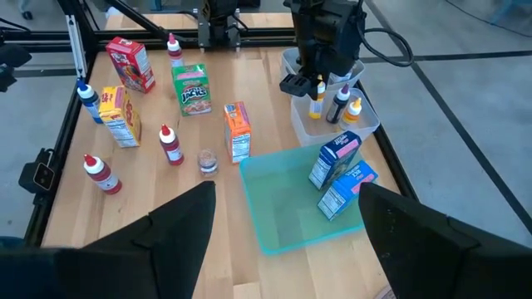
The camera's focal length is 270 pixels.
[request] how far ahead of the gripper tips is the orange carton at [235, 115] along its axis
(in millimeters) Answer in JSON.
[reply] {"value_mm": 410}
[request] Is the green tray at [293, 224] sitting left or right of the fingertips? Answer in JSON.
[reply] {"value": "right"}
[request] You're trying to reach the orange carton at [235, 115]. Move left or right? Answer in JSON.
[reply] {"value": "left"}
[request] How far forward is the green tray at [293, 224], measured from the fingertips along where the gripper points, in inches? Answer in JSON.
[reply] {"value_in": 13.8}
